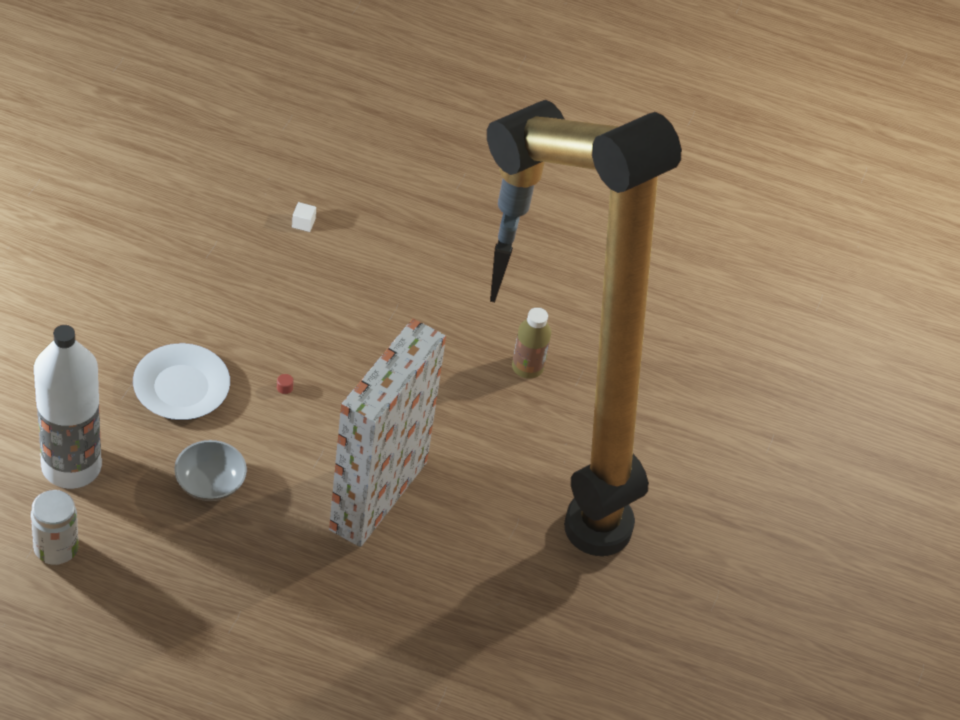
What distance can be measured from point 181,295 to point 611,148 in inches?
39.45

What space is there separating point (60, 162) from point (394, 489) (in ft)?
2.838

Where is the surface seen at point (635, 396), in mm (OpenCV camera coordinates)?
(217, 51, 3177)

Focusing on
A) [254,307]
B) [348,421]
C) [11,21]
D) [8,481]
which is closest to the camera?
[348,421]

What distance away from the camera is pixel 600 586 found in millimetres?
3353

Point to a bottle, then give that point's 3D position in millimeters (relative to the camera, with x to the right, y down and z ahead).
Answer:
(68, 411), at (-582, 73, 3214)

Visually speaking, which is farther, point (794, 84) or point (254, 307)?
point (794, 84)

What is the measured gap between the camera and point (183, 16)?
4008mm

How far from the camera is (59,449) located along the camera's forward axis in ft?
10.780

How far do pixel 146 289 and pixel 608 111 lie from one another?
0.897 metres

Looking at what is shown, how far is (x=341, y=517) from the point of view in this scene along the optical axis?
332.2 cm

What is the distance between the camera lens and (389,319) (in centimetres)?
362.8

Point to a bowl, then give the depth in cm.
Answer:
[210,470], 340.3 cm

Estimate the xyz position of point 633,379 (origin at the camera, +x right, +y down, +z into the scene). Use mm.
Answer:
(212, 27, 3144)

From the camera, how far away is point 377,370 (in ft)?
10.395

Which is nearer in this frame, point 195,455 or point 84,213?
point 195,455

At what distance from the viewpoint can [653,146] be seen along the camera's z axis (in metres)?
2.861

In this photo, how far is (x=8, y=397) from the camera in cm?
345.2

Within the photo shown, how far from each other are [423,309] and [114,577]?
0.697m
